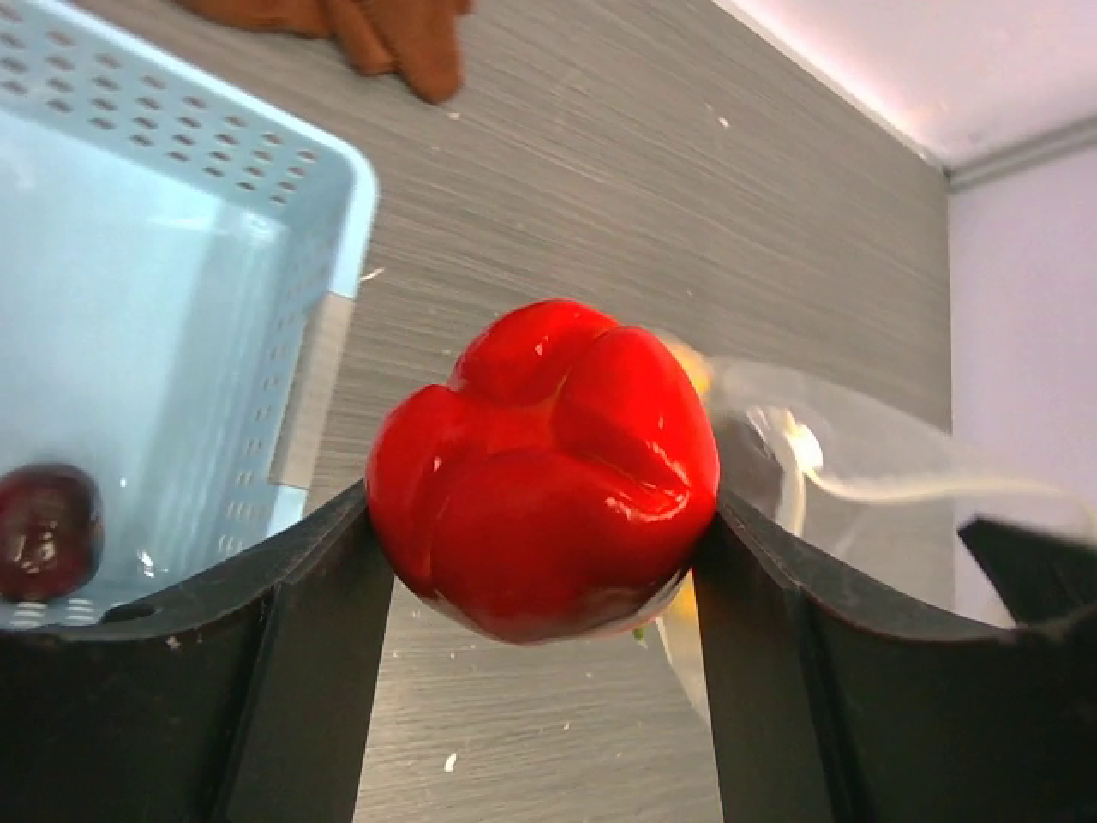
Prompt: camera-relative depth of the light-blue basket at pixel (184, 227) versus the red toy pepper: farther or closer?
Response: farther

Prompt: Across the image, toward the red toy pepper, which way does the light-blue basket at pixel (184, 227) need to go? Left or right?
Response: right

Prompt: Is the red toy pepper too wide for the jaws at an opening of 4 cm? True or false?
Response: true

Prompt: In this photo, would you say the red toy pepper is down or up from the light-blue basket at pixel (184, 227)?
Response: down

